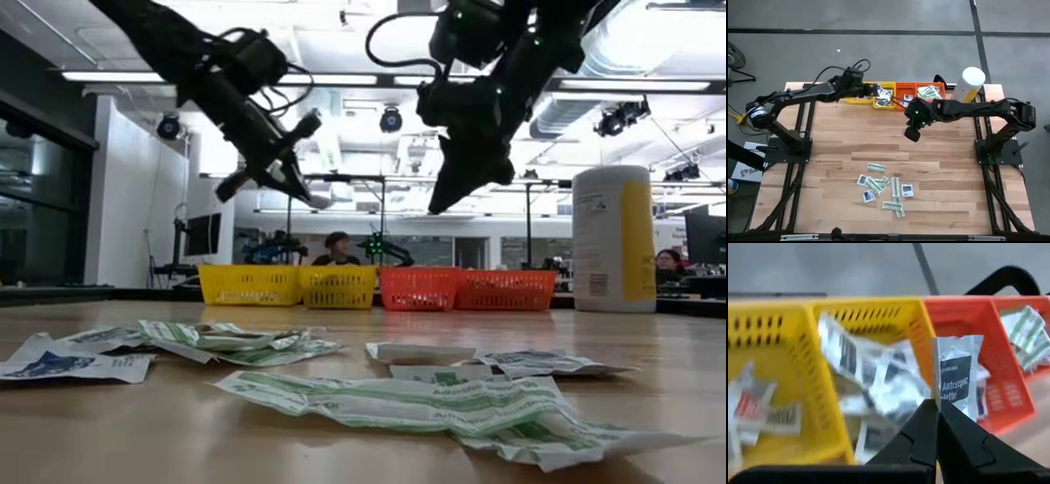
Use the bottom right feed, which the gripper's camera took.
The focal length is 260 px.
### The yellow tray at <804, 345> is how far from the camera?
21.0 cm

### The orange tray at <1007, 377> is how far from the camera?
30.4 cm

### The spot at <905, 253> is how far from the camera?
162.8 cm

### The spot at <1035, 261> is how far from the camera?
242.5 cm

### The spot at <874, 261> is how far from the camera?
148.7 cm

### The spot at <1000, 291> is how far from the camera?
44.6 cm

